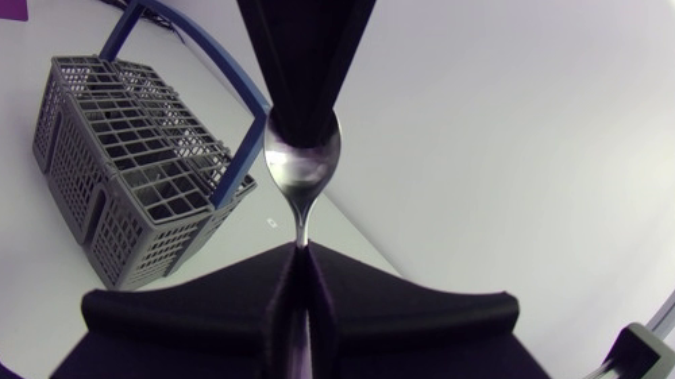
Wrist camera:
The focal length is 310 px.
Input: the shiny metal spoon at x=301, y=163 further than 0.06 m from cam
Output: Yes
Input: What's the length of the vector from pixel x=528, y=198 to the shiny metal spoon at x=301, y=163? Report lengths in meters.
Output: It comes to 0.688 m.
Input: Is pixel x=70, y=275 or pixel x=536, y=176 the nearer one?
Output: Going with pixel x=70, y=275.
Input: Work out whether pixel x=178, y=165 or pixel x=354, y=84 is the more distant one.
Output: Pixel x=354, y=84 is deeper.
Input: How far is pixel x=512, y=289 from where the picture was taken? Report lengths in meters.
Output: Maybe 0.653 m.
Input: the depth at pixel x=365, y=174? Report lengths in meters.
Output: The depth is 0.728 m.
Input: In this picture, how far from the camera is pixel x=528, y=198? Report lengths in meters.
Output: That's 0.617 m.
